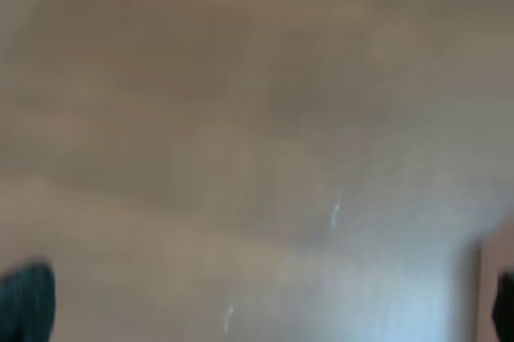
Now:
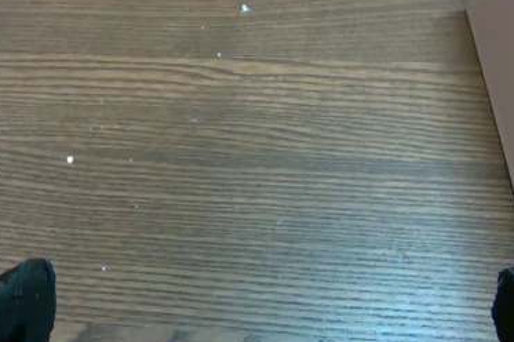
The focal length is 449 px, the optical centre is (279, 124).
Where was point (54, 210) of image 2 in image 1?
[221, 341]
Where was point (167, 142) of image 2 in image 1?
[281, 307]
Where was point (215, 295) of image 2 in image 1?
out of view
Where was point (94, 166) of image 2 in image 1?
[241, 316]
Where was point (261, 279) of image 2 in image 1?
out of view
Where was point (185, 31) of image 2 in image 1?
[295, 219]
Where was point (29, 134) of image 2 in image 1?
[205, 286]
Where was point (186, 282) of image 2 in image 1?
out of view
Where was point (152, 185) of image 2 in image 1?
[272, 336]
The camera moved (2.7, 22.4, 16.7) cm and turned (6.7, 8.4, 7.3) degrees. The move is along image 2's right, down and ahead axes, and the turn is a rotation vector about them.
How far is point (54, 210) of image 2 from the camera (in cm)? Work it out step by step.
Same point in image 1: (221, 341)
Lens distortion: small
With the camera's turn undone = (221, 341) rotated by (-6.7, -8.4, -7.3) degrees = (181, 428)
Shift in y = 428 - 210 = 218 px
Pixels from centre = 428 - 124 = 304 px
Depth = (focal length * move down - pixels from centre * move ahead) / shift = (449 * 22.4 - 304 * 16.7) / 218 = (10057.6 - 5076.8) / 218 = 4980.8 / 218 = 22.8 cm
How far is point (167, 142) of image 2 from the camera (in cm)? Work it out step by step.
Same point in image 1: (281, 307)
Lens distortion: small
With the camera's turn undone = (281, 307) rotated by (-6.7, -8.4, -7.3) degrees = (241, 375)
Shift in y = 375 - 142 = 233 px
Pixels from centre = 375 - 124 = 251 px
Depth = (focal length * move down - pixels from centre * move ahead) / shift = (449 * 22.4 - 251 * 16.7) / 233 = (10057.6 - 4191.7) / 233 = 5865.9 / 233 = 25.2 cm
